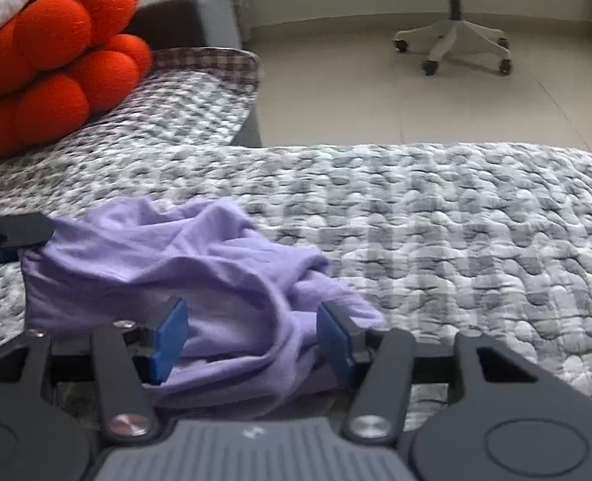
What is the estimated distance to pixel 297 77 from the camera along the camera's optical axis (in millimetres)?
1648

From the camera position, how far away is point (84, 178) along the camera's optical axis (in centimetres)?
42.2

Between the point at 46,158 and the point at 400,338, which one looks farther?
the point at 46,158

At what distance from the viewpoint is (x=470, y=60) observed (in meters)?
1.549

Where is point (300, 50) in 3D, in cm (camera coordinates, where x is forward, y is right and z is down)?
(191.8, 4.0, -95.2)

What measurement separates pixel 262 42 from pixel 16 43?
6.043 feet

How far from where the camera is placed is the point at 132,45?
650 millimetres

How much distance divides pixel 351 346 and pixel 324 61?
1853 millimetres

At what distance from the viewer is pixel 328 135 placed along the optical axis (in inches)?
49.43

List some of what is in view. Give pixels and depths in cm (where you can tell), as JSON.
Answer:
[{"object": "crumpled lilac garment", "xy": [192, 262]}, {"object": "orange ball cushion", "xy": [59, 64], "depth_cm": 53.9}, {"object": "grey quilted bed cover", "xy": [496, 229], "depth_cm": 27.4}]

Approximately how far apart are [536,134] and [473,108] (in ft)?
0.812

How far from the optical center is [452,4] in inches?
57.95

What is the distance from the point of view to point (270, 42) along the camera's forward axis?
6.874 ft

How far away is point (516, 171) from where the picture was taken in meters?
0.317

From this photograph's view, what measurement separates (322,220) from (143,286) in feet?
0.553

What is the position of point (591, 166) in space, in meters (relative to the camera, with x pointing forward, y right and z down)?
(0.319, 0.291, -0.064)

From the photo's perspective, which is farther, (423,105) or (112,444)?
(423,105)

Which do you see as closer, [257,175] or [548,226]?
[548,226]
